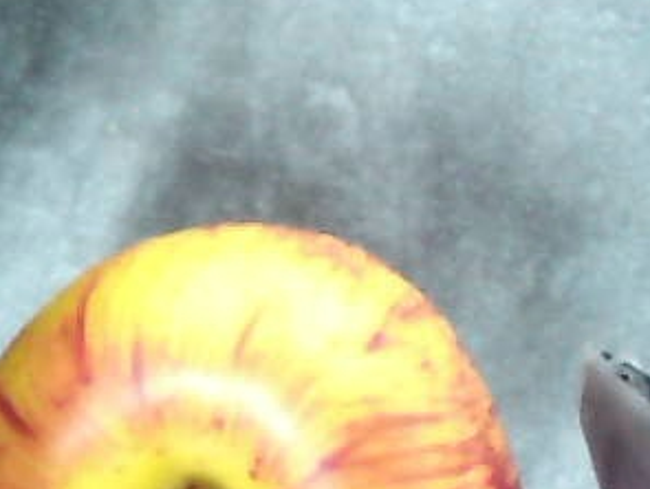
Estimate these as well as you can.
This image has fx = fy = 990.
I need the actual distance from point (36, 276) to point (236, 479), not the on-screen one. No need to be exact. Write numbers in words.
three inches
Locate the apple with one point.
(228, 476)
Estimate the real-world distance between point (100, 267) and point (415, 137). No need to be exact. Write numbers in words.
three inches
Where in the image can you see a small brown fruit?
not in frame
